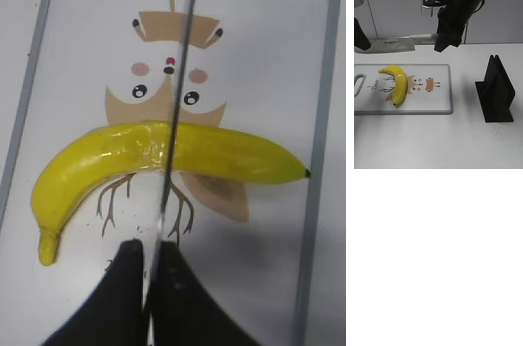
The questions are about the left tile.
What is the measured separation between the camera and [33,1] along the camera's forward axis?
0.298 m

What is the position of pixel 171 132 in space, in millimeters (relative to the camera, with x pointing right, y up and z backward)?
(-1, 25, -254)

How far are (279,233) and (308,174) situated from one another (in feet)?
0.144

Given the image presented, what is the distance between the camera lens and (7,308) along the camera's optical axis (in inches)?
11.01

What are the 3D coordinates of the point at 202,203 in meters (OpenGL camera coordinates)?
(0.020, -0.021, -0.279)

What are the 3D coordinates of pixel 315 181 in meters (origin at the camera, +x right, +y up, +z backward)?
(0.093, -0.006, -0.280)

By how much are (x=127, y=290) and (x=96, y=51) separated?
0.236 metres

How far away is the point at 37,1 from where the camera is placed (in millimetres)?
297

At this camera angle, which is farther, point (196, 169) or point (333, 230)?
point (333, 230)

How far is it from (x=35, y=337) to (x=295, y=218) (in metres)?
0.192

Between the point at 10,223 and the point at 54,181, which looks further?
the point at 10,223

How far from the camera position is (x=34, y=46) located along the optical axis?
0.963ft

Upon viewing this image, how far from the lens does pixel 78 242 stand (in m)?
0.281

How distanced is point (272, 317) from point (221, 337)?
0.709 ft

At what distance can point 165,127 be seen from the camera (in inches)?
10.07

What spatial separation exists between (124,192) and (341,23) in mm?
187

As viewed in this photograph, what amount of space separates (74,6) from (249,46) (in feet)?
0.424

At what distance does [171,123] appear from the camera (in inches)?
10.45

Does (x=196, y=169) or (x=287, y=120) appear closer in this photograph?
(x=196, y=169)

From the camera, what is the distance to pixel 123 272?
3.81 inches

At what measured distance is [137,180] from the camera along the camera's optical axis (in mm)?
282
